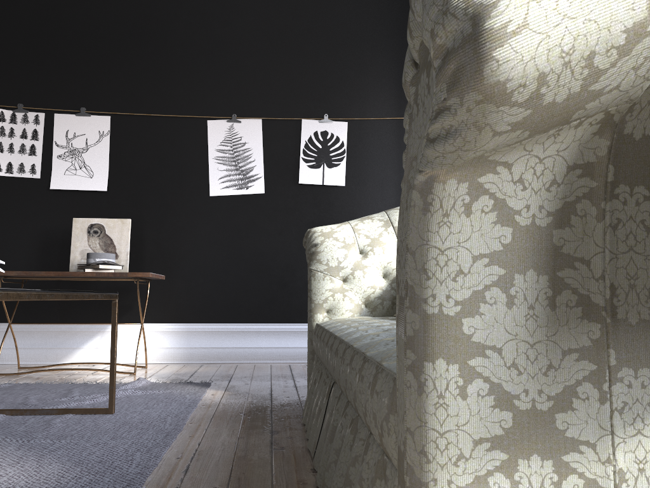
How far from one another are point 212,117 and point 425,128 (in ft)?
14.5

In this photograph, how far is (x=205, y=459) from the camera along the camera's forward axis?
1.89m

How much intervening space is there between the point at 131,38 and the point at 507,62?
4946mm

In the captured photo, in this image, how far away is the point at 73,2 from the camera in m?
4.80

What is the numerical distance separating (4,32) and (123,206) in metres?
1.78

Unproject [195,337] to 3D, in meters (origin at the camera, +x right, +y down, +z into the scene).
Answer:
(-1.08, 0.68, 4.67)

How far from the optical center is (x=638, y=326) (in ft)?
2.43

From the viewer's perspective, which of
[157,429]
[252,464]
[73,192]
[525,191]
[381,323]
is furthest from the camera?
[73,192]

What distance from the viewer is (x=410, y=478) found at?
75cm

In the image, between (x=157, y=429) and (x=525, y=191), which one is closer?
(x=525, y=191)

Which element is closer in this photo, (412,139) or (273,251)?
(412,139)

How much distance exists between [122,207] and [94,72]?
118 centimetres

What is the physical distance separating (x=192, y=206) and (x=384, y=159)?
171cm

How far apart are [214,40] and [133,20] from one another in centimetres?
70

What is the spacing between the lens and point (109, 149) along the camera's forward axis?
474 cm

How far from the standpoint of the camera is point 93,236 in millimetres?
4384

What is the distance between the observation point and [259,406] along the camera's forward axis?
283 centimetres

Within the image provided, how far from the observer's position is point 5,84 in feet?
15.4

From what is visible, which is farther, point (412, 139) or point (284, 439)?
point (284, 439)

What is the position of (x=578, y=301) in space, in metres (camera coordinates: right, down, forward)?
(0.33, 0.06, 0.74)

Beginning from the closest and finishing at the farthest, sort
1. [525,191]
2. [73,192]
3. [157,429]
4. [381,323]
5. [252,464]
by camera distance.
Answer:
1. [525,191]
2. [252,464]
3. [381,323]
4. [157,429]
5. [73,192]

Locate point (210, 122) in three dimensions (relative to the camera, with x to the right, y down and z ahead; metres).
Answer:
(-0.98, -1.14, 4.84)

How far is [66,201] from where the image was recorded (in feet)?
15.3
